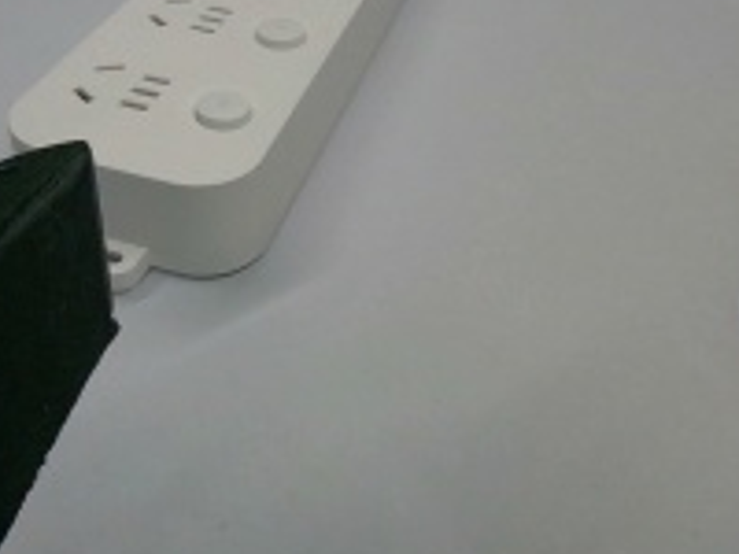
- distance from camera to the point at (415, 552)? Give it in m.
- Roughly 0.17 meters.
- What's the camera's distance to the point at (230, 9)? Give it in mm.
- It's about 246 millimeters away.
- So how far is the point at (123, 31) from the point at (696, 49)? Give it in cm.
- About 22 centimeters.
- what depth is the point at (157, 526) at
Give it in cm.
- The depth is 17 centimeters.
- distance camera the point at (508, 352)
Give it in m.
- That's 0.20 meters.
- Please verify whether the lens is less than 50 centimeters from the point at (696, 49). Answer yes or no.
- Yes.
